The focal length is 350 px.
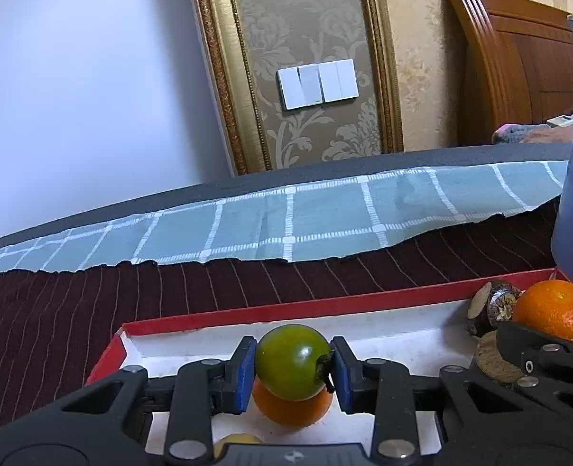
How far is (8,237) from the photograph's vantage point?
58.8 cm

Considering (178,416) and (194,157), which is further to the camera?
(194,157)

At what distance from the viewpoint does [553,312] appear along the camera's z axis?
0.120m

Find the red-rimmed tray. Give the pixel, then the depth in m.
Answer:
(296, 312), 0.221 m

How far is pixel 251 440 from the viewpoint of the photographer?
6.01 inches

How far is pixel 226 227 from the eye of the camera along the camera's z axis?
41.1 centimetres

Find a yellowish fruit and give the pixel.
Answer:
(237,440)

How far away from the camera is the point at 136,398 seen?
7.9cm

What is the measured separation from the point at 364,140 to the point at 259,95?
271mm

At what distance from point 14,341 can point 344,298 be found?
0.337 metres

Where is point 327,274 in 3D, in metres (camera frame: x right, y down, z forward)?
(0.034, 0.035, 0.295)

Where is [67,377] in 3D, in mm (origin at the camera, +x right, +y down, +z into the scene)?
(-182, 115, 234)

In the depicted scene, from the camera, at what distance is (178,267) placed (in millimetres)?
343

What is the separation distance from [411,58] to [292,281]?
2.542 ft

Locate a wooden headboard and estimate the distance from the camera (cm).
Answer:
(519, 63), 77.0 cm

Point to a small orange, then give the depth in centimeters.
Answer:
[291, 412], 15.6 centimeters

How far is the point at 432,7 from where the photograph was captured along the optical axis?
2.453ft

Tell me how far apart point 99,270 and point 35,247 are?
0.796 ft

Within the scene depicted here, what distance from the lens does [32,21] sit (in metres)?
0.552

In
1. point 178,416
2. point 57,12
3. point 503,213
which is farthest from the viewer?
point 57,12

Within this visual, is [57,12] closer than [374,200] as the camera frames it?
No

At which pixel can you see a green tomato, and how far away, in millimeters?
(291, 362), 132 millimeters
